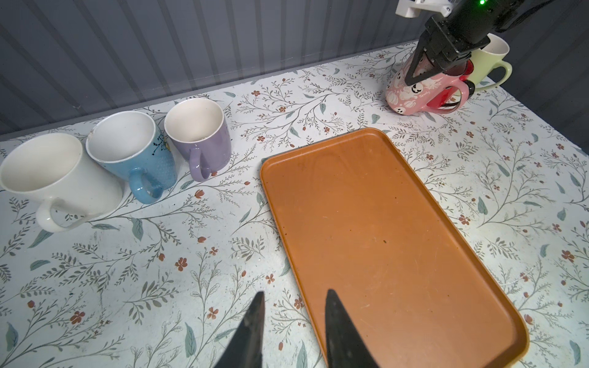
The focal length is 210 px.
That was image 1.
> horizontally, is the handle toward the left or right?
left
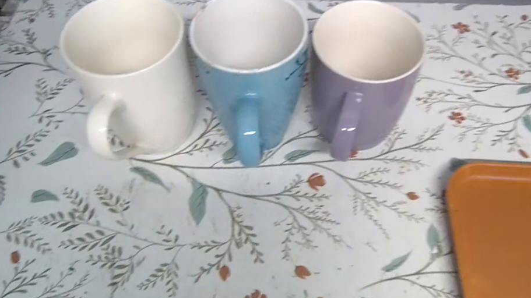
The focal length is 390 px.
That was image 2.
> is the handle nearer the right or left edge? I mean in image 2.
right
